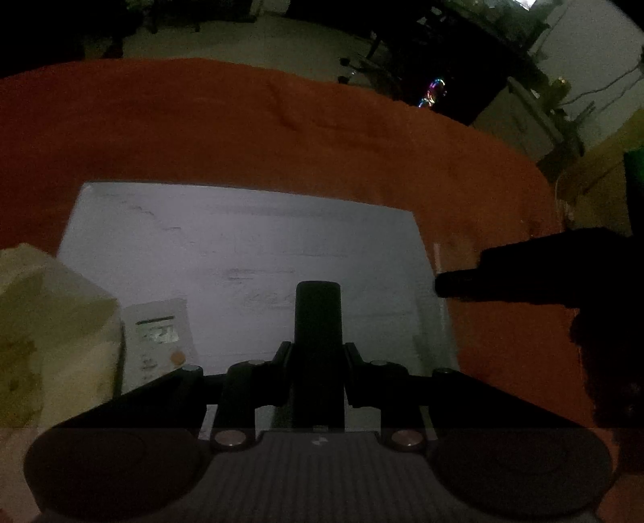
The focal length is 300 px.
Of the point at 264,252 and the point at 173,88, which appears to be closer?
the point at 264,252

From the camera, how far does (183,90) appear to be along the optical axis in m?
0.361

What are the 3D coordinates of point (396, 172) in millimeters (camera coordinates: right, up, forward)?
(113, 159, 415)

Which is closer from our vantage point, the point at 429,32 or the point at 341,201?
the point at 341,201

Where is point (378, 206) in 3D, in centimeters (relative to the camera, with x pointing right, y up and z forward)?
(6.5, 8.2, 32.0)

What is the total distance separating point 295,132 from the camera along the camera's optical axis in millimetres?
386

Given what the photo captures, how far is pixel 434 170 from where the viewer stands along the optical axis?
1.493 ft

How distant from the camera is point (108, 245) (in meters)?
0.201

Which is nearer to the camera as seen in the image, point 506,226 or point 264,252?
point 264,252

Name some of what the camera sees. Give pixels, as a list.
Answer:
- dark cylinder (318,318)

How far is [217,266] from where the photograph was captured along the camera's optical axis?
228mm

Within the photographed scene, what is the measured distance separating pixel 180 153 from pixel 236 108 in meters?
0.126

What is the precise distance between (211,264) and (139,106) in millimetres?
307

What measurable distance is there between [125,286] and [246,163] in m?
0.208

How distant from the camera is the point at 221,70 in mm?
411

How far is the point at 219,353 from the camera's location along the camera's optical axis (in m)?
0.198

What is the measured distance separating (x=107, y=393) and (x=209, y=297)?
103 millimetres

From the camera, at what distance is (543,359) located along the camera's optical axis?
1.197 feet
